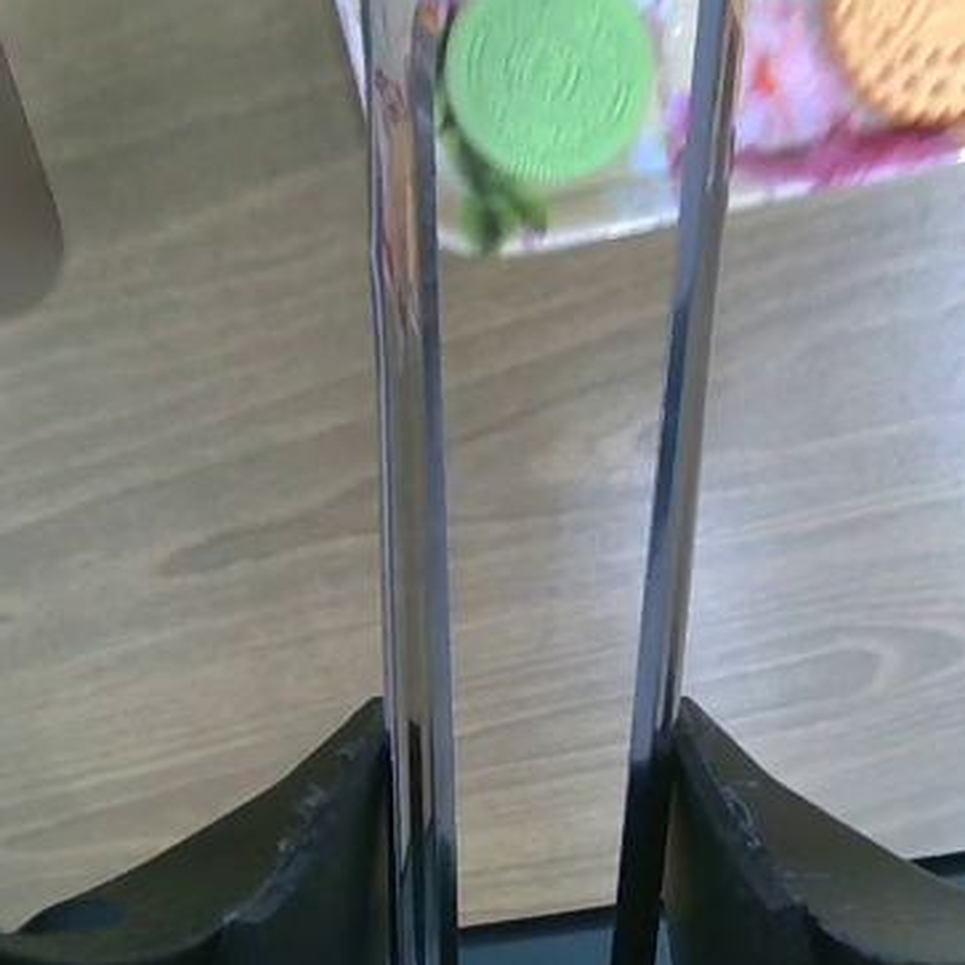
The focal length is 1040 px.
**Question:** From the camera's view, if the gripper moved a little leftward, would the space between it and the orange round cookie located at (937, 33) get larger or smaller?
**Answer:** Larger.

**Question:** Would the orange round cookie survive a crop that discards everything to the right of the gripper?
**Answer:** No.

